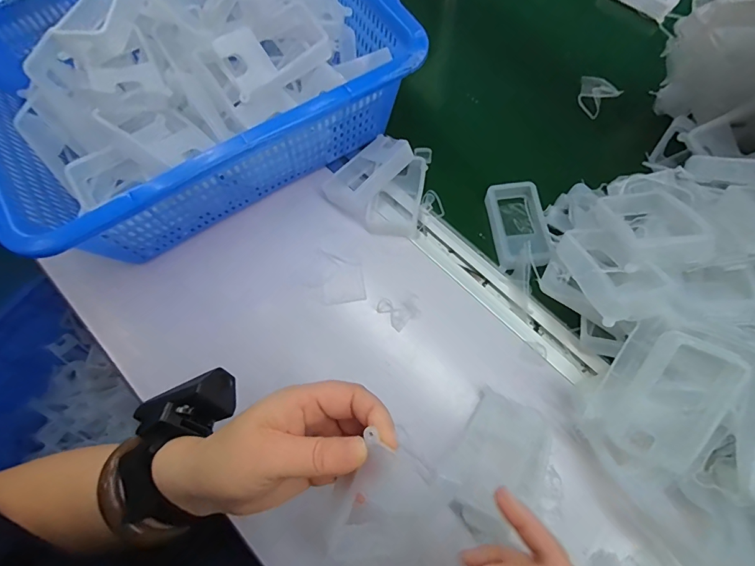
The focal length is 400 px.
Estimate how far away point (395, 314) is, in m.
0.39
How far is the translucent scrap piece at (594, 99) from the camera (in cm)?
48.9
